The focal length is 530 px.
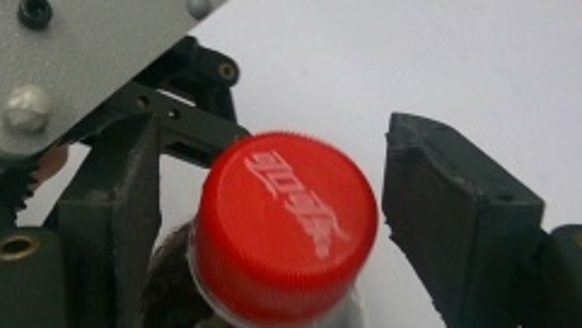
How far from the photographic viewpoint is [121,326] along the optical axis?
0.235 ft

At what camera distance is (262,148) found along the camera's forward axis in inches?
3.34

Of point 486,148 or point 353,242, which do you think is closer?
point 353,242

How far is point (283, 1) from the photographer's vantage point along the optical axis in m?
0.383

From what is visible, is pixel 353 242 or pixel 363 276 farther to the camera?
pixel 363 276

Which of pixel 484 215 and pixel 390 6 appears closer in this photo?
pixel 484 215

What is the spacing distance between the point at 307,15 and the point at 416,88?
0.307 feet

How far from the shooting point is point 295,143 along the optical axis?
0.087 meters

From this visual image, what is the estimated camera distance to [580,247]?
7.1 centimetres

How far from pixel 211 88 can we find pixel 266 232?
0.302 ft

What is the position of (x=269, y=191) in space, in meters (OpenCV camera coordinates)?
(-0.004, 0.004, 0.081)

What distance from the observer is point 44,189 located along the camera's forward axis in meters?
0.281

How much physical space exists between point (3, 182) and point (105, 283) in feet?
0.176

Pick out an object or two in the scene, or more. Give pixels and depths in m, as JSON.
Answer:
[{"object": "red cap", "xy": [288, 227], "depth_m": 0.079}]

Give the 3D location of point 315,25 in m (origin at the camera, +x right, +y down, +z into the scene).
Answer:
(0.016, -0.099, 0.374)

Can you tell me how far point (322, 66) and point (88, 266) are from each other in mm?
300

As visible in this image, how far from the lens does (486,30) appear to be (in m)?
0.390

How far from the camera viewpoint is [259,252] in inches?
2.98
